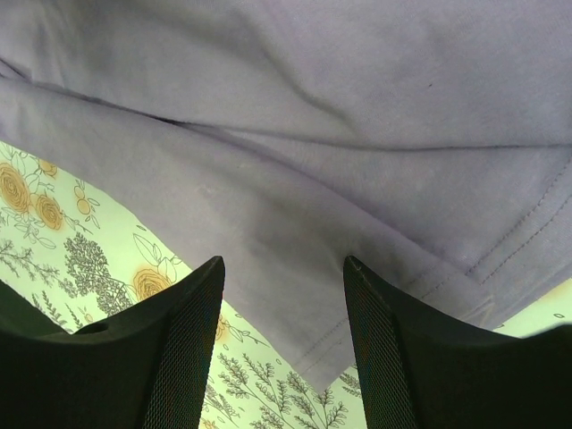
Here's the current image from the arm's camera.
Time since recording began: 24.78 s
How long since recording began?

It has been 24.78 s since recording began.

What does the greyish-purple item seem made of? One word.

Fabric

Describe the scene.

A greyish-purple piece of fabric with stitched hems, possibly a garment, lies loosely folded over a pale surface printed with yellow flowers and leafy sprigs. Two dark gripper fingers reach in from the bottom of the view. A dark green area shows at the lower left corner.

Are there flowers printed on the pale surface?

Yes, the pale surface has flowers printed on it.

